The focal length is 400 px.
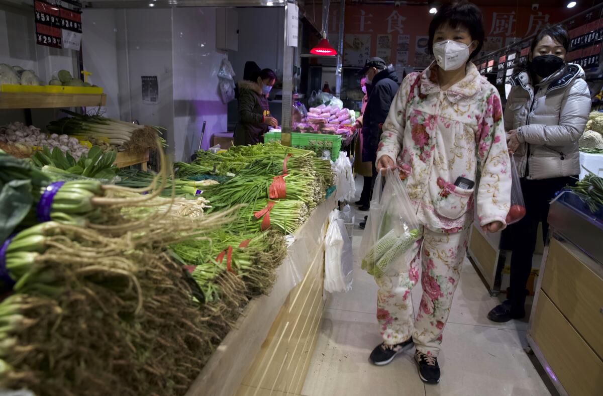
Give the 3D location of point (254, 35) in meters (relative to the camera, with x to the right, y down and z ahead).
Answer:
(-0.90, -3.10, 7.61)

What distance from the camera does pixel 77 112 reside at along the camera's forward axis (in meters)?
3.84

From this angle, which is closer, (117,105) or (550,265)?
(550,265)

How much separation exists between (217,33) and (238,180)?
4503 mm

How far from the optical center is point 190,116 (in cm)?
518

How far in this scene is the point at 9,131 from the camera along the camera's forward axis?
2.80 metres

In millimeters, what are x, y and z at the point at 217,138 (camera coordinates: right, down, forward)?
(-1232, -864, 5824)

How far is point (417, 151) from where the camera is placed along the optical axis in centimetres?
208

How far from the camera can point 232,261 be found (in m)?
1.17

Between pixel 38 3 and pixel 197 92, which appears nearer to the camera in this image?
pixel 38 3

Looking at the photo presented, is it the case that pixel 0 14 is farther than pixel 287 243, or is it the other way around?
pixel 0 14

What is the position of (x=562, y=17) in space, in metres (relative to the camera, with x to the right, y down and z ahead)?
(5.53, -3.82, 8.44)

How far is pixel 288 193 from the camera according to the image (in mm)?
1966

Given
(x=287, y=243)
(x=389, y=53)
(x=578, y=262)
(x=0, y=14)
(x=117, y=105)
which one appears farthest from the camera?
(x=389, y=53)

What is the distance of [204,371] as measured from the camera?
0.86 m

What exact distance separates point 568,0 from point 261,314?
10092mm

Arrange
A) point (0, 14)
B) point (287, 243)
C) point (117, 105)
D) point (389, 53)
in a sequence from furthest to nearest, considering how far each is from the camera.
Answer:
point (389, 53), point (117, 105), point (0, 14), point (287, 243)

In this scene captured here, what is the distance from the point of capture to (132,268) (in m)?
0.60

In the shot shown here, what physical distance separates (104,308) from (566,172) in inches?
111

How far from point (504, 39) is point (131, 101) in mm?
7992

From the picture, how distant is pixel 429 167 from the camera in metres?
2.03

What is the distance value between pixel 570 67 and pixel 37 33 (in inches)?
147

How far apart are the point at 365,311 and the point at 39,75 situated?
3374mm
